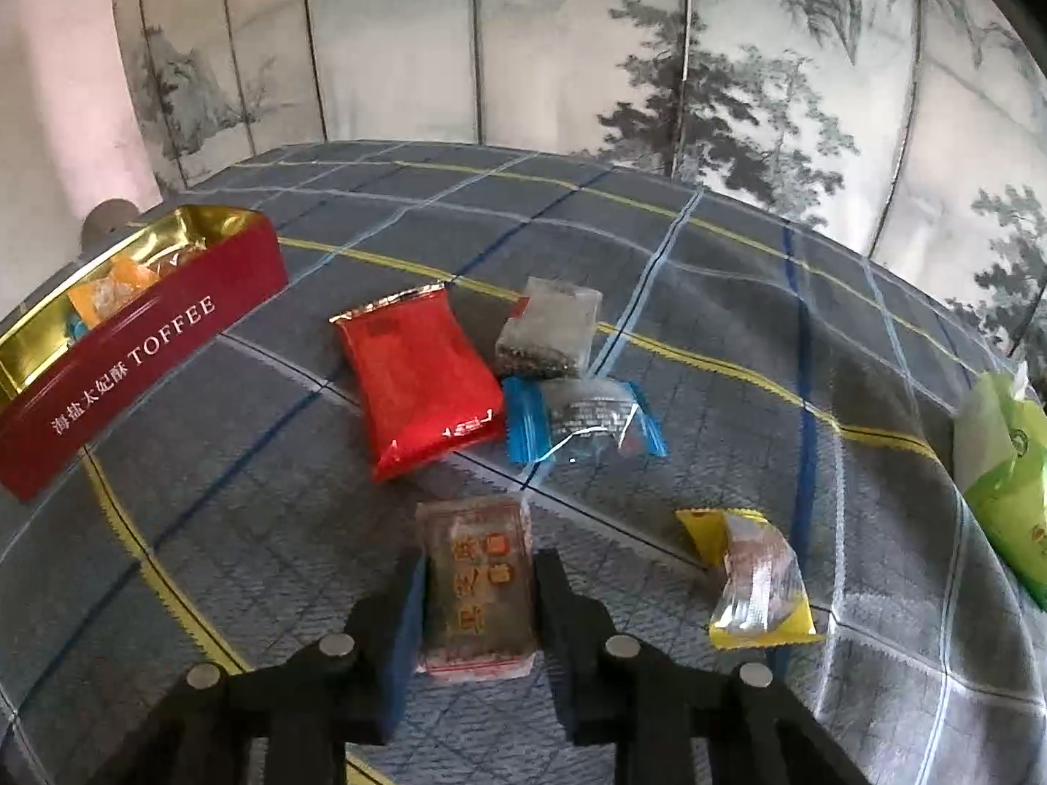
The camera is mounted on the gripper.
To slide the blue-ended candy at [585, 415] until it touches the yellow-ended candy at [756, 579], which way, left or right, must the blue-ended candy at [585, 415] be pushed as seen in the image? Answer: Right
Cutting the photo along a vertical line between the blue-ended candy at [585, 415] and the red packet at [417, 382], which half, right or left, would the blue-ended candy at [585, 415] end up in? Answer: Right
